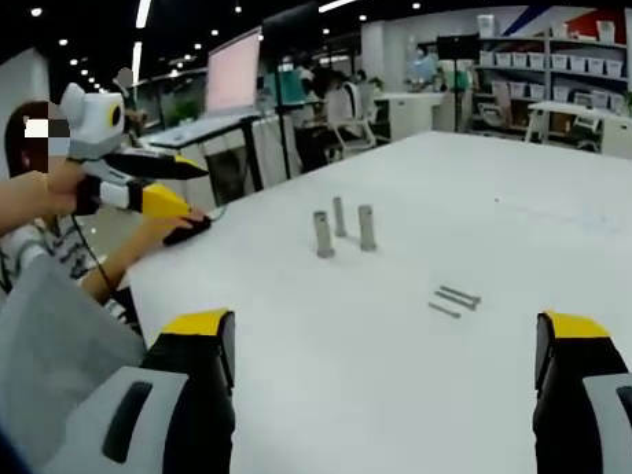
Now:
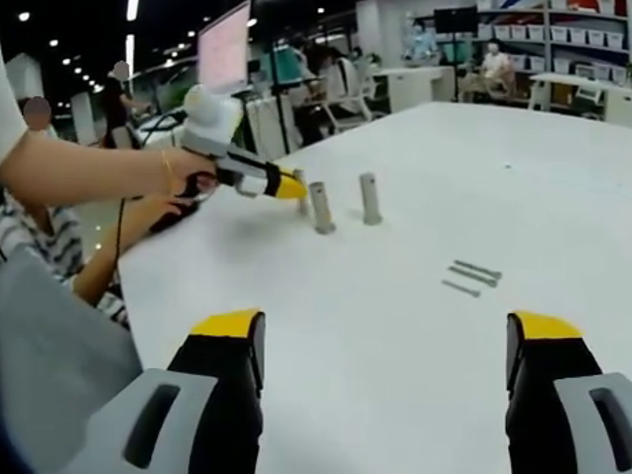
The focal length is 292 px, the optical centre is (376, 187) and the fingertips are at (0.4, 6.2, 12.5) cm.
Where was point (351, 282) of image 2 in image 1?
[346, 302]
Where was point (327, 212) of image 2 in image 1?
[328, 238]
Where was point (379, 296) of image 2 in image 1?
[372, 314]
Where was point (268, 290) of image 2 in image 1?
[265, 307]
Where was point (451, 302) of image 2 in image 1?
[436, 324]
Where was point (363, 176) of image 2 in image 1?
[361, 207]
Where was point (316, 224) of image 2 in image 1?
[317, 249]
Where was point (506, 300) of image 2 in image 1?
[484, 322]
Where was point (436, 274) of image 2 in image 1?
[423, 297]
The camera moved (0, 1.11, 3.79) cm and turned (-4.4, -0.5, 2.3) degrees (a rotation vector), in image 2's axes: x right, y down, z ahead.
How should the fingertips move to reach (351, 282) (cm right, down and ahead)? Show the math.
In image 1: (346, 302)
Lens distortion: small
Without the rotation = (346, 302) rotated by (4.4, 0.5, -2.3) degrees = (353, 278)
Parallax in y = 278 - 282 = -4 px, too small to triangulate
Depth ≈ 27.7 cm
Right of the camera ≈ -2.5 cm
Down from the camera ≈ 9.3 cm
Offset = (right, down, depth) - fingertips = (-2.5, 9.3, 27.7) - (0.4, 6.2, 12.5) = (-2.9, 3.1, 15.2) cm
Is that point where the fingertips would close? no
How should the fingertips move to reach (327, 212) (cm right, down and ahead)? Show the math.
In image 1: (328, 238)
Lens distortion: small
Without the rotation = (328, 238) rotated by (4.4, 0.5, -2.3) degrees = (333, 217)
Parallax in x = 333 - 327 = 6 px, too small to triangulate
Depth ≈ 35.6 cm
Right of the camera = (x - centre x) * depth / focal length = (327 - 376) * 35.6 / 292 = -6.0 cm
Down from the camera = (y - centre y) * depth / focal length = (212 - 187) * 35.6 / 292 = 3.0 cm
Offset = (right, down, depth) - fingertips = (-6.0, 3.0, 35.6) - (0.4, 6.2, 12.5) = (-6.4, -3.2, 23.1) cm
Is that point where the fingertips would close? no
